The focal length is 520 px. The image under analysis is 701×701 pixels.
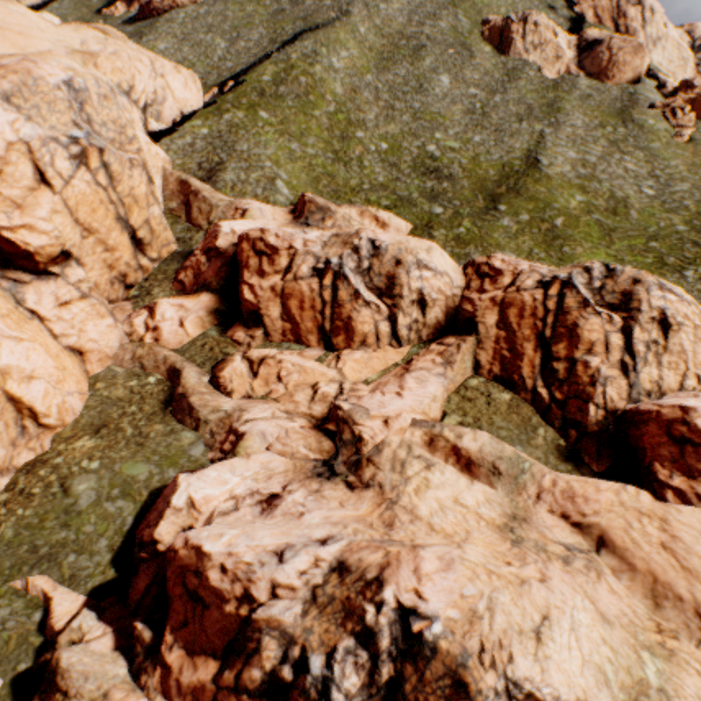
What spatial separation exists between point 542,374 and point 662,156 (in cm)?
4593

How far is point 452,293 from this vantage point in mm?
39991

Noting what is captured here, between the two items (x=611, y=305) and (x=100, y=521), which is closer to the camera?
(x=100, y=521)

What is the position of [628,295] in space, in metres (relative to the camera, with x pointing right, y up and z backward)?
(18.39, 3.59, -34.37)

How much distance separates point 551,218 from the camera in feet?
173

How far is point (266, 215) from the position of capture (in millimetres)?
50046

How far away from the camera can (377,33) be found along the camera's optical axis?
267ft

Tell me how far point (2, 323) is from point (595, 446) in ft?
120

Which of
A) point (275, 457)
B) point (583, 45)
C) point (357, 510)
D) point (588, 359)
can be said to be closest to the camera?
point (357, 510)

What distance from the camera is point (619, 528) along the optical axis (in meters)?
24.6

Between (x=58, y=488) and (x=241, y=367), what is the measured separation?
41.3ft

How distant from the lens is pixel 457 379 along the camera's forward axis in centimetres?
3542

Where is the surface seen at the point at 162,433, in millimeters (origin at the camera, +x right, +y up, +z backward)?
(-11373, -5079, -32014)

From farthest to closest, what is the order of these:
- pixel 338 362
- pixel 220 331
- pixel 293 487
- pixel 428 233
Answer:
pixel 428 233 → pixel 220 331 → pixel 338 362 → pixel 293 487

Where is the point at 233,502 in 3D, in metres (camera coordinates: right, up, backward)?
(-5.78, -7.54, -25.85)

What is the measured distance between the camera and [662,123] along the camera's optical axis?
67627 millimetres

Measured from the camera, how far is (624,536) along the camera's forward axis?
2424 cm

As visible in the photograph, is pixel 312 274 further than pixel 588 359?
Yes

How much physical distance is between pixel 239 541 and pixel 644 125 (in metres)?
72.3

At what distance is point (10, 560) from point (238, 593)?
533 inches

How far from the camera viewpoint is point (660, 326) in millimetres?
33330

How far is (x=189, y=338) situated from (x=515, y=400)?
23.8m

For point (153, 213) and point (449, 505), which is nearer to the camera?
point (449, 505)
